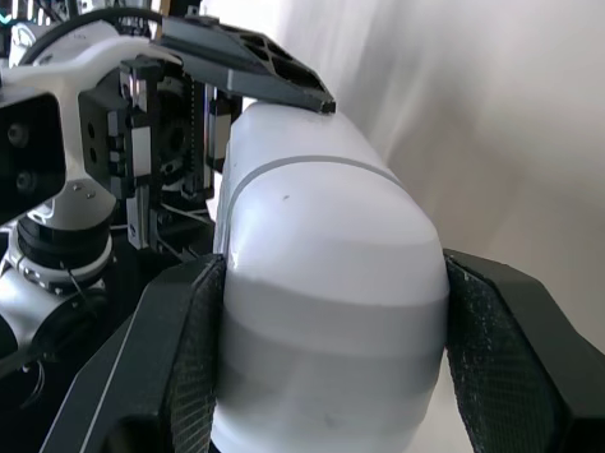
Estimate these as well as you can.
Input: depth of the case seen at column 332, row 305
Answer in cm.
Output: 8.0 cm
Input: At what distance from the camera does point column 423, row 46 appear (cm)?
Output: 17.5 cm
Input: I'm wondering how far the case seen at column 332, row 305 is from point column 287, row 305. Answer in cm.
Output: 0.7 cm
Input: Give the range difference of point column 485, row 64 relative to point column 481, row 308. Answer in cm.
Output: 6.6 cm
